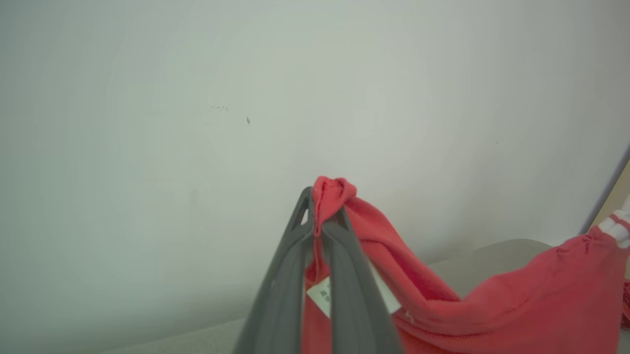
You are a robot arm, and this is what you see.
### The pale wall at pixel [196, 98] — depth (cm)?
31.6 centimetres

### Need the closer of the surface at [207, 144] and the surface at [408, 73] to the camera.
The surface at [207, 144]

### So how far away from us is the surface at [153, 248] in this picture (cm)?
37.0 centimetres

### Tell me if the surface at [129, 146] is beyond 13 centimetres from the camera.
Yes

